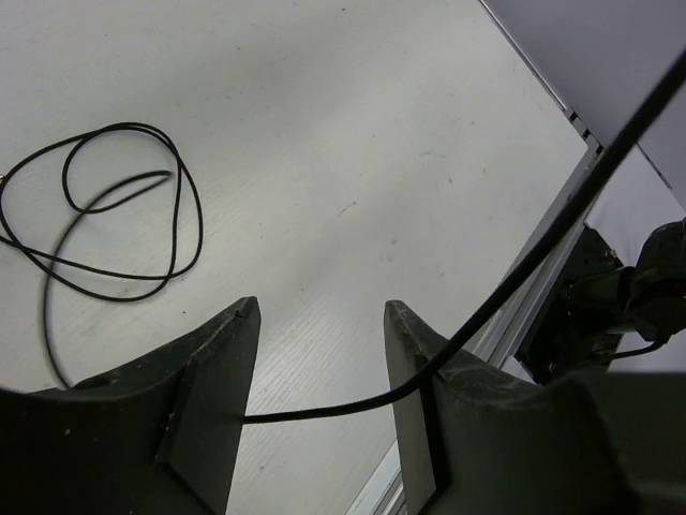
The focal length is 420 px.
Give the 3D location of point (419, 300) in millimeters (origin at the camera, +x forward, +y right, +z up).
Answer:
(365, 73, -34)

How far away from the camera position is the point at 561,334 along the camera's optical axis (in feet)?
1.386

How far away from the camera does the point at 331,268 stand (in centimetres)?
33.6

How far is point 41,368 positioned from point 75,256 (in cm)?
6.8

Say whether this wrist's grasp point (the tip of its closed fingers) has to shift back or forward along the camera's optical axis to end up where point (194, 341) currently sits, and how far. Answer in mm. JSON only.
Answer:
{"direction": "back", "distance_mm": 47}

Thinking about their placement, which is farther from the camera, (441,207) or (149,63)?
(441,207)

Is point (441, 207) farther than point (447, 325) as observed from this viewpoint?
Yes

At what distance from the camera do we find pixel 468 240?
40.7 cm

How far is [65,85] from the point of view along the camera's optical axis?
11.07 inches

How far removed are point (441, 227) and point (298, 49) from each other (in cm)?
20.6

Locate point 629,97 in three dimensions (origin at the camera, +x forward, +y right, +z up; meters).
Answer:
(0.538, 0.381, 0.212)

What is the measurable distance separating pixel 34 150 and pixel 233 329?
238 millimetres

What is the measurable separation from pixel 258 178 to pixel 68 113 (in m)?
0.133

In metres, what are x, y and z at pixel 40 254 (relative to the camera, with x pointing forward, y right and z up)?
(0.249, -0.176, 0.004)

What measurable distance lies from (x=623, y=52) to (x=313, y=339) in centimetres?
52.5

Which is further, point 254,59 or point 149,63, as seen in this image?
point 254,59

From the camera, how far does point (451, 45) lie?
465 mm

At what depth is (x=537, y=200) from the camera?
1.527 feet

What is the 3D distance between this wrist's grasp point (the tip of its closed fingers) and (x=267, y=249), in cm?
17.5

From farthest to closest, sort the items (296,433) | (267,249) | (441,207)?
(441,207), (267,249), (296,433)

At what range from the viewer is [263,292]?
0.307 m

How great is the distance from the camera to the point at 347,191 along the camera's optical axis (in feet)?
1.181

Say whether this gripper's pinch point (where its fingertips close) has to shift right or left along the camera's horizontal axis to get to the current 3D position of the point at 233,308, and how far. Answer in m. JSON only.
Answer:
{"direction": "left", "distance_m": 0.027}

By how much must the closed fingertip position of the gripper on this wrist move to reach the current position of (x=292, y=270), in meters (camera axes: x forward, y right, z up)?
(0.171, -0.027, 0.010)

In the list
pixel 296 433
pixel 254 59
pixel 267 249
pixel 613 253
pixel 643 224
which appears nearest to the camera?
pixel 296 433

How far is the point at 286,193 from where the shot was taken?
334 mm

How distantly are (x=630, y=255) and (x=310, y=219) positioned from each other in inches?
16.83
